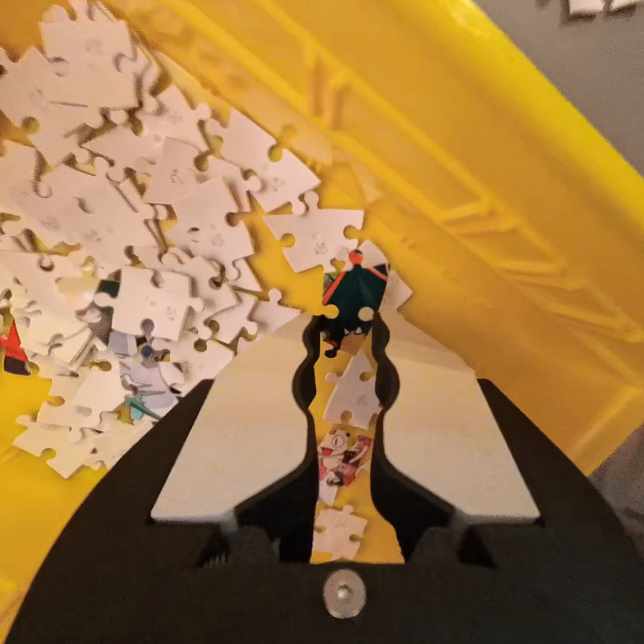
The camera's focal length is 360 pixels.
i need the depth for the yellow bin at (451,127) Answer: 6.7 centimetres
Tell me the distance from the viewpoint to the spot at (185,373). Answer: 16.2 centimetres
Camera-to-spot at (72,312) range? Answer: 15.2 centimetres
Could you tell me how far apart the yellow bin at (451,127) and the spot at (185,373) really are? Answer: 14.0 centimetres
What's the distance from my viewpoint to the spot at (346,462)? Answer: 17.3 centimetres
